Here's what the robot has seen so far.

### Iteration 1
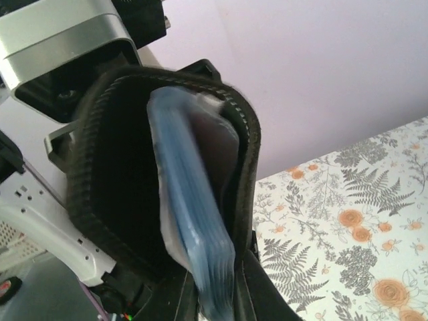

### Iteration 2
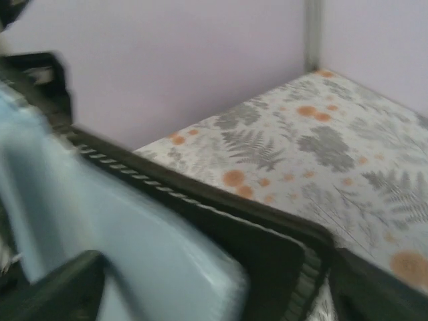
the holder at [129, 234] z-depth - 7.4 cm
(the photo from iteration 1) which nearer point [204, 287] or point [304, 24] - point [204, 287]
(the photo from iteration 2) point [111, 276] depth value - 8.7 cm
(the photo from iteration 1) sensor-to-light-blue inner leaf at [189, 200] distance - 7.8 cm
